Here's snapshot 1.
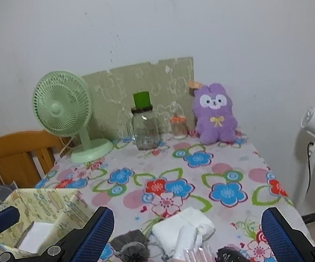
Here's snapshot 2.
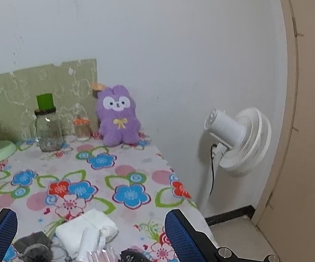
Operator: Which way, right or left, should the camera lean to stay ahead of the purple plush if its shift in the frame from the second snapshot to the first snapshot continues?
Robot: right
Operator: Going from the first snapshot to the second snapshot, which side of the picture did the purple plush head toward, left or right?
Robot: left
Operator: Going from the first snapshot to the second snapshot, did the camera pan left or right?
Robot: right
